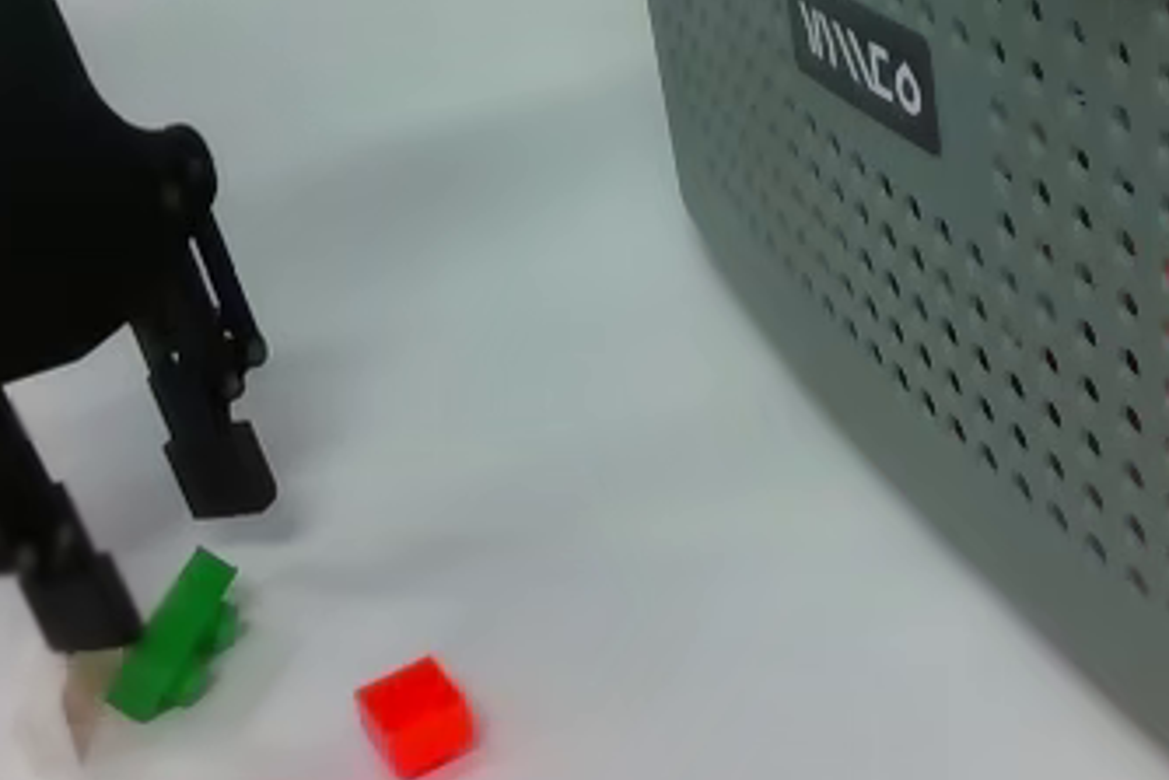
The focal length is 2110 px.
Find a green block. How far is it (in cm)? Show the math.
Position in the image: (162, 680)
Edge pixels: (135, 718), (234, 570)
Size in pixels = sqrt((234 - 135)^2 + (718 - 570)^2) = 178 px
Physical size: about 3.5 cm
Depth = focal length * physical size / size in pixels = 2110 * 3.5 / 178 = 41.5 cm
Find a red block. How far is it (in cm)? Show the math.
Position in the image: (418, 718)
Edge pixels: (395, 672), (440, 763)
Size in pixels = sqrt((440 - 395)^2 + (763 - 672)^2) = 102 px
Physical size: about 1.8 cm
Depth = focal length * physical size / size in pixels = 2110 * 1.8 / 102 = 37.2 cm
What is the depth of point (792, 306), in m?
0.456
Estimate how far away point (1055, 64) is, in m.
0.313
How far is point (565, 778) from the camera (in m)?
0.377
